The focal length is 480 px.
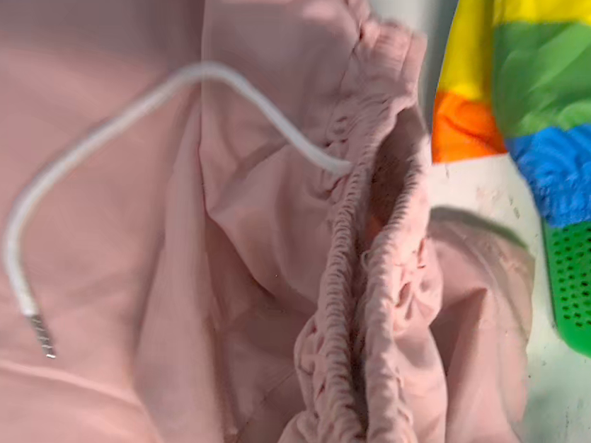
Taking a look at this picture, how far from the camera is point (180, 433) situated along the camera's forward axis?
0.20m

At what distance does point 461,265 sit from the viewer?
298 mm

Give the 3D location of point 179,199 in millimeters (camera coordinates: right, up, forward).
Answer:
(-49, 9, 221)

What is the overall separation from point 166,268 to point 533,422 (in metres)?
0.33

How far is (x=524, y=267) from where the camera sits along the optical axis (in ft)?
1.10

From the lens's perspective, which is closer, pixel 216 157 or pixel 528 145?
pixel 216 157

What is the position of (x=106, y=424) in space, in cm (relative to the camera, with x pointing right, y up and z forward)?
(-8.3, -8.6, 23.8)

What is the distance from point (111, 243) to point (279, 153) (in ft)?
0.29

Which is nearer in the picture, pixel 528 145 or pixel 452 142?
pixel 528 145

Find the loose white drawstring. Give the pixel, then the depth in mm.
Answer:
(127, 122), 233 mm

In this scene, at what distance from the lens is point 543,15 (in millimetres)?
259

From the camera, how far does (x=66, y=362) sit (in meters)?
0.23

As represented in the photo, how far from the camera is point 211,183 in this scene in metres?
0.22

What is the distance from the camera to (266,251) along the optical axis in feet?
0.72

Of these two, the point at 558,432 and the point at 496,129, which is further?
the point at 558,432

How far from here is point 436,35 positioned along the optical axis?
1.095 ft

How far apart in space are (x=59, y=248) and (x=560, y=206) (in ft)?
0.88
